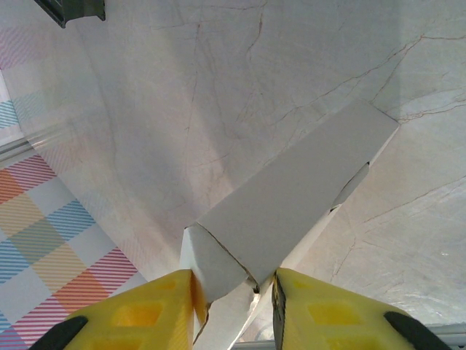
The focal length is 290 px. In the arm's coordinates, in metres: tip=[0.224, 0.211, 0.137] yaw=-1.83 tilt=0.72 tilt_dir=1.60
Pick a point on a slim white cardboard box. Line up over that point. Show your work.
Slim white cardboard box: pixel (234, 248)
Going straight down, the gripper lands at: (234, 284)
Offset right in the image ≈ -0.003 m
Offset up in the image ≈ 0.014 m
Image right, in the arm's axes = (cos(yaw), sin(yaw)) = (cos(-1.83), sin(-1.83)) = (-0.256, -0.967)
Image up, in the arm's axes = (-sin(yaw), cos(yaw)) = (0.967, -0.256)
Move = offset right × image right + offset up × image up = -0.003 × (-0.256, -0.967) + 0.014 × (0.967, -0.256) = (0.014, -0.001) m
New position = tip + move = (0.224, 0.211) + (0.014, -0.001) = (0.238, 0.210) m
Distance to move = √(0.014² + (-0.001)²) = 0.014 m
Lined up before moving (within 0.02 m)? 0.014 < 0.02, so yes
